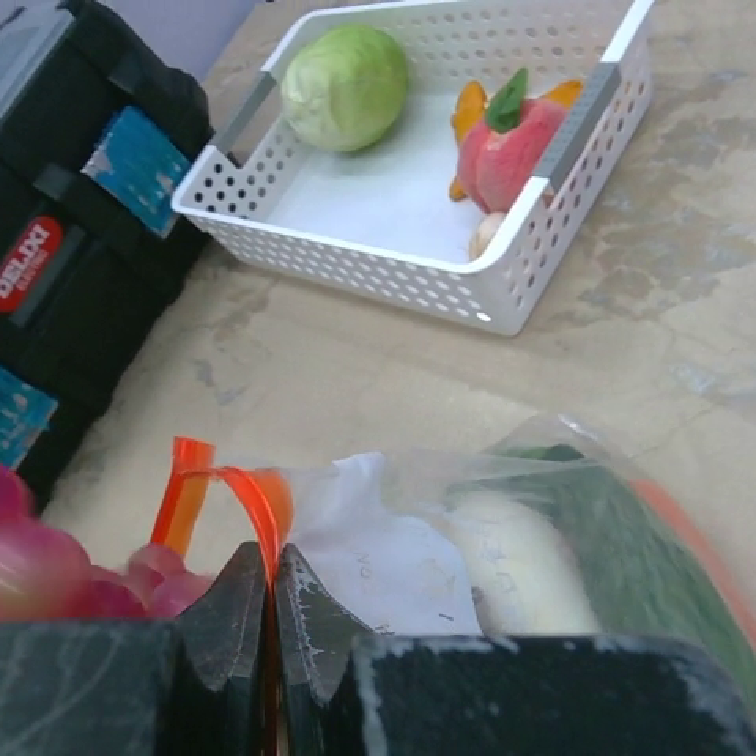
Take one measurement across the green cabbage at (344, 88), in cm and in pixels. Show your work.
Physical span ≈ 9.6 cm
Edges: (281, 88), (408, 88)
Apparent span = 408 − 281 = 127 px
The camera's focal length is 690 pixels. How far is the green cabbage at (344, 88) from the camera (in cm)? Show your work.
Depth = focal length × physical span / apparent span = 690 × 9.6 / 127 = 52.2 cm
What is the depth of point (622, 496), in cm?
32.3
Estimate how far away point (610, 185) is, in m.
0.427
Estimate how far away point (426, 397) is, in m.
0.429
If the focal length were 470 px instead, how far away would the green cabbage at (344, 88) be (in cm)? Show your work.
Depth = focal length × physical span / apparent span = 470 × 9.6 / 127 = 35.5 cm
